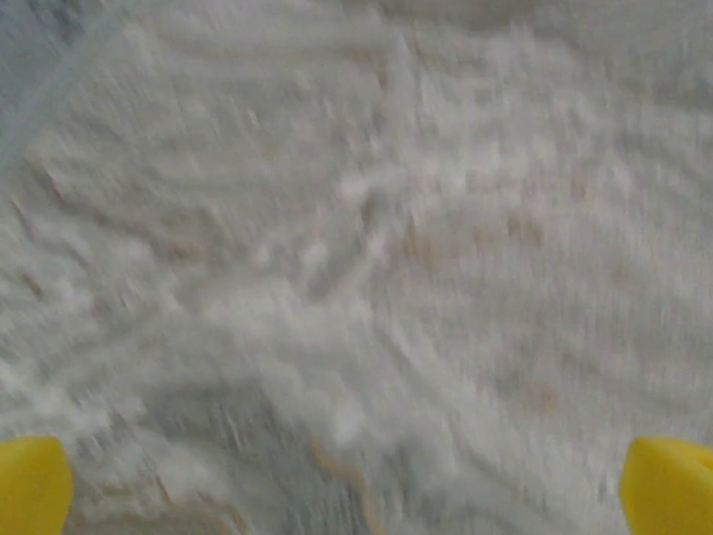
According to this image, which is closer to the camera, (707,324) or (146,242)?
(707,324)

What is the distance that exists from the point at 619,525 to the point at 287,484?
0.100 m

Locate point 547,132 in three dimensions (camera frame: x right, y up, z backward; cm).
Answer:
(9.1, 6.4, -26.9)

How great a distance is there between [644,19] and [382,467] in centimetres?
29.7

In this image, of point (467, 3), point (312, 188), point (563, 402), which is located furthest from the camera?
point (467, 3)

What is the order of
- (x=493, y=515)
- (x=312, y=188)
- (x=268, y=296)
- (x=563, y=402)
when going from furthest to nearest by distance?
(x=312, y=188) > (x=268, y=296) > (x=563, y=402) > (x=493, y=515)

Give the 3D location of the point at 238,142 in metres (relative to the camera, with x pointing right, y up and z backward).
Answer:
(-0.057, 0.060, -0.267)

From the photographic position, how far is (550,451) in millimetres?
182

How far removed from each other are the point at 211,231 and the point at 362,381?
0.305 feet

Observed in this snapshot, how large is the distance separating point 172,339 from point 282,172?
0.093m

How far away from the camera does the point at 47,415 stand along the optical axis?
188 mm

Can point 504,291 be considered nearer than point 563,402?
No

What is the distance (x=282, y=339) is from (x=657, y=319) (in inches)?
5.42

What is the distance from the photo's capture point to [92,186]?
25.1cm

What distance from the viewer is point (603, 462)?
18.0cm

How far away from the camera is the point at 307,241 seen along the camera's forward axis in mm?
232

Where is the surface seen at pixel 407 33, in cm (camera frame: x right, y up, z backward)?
(2.9, 13.3, -31.8)

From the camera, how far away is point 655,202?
0.795 feet

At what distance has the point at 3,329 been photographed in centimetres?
20.8

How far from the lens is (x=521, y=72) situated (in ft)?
0.971

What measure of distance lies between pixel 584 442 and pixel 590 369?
2.7 cm

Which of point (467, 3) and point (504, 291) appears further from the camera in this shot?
point (467, 3)

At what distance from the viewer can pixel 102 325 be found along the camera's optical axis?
0.209 metres
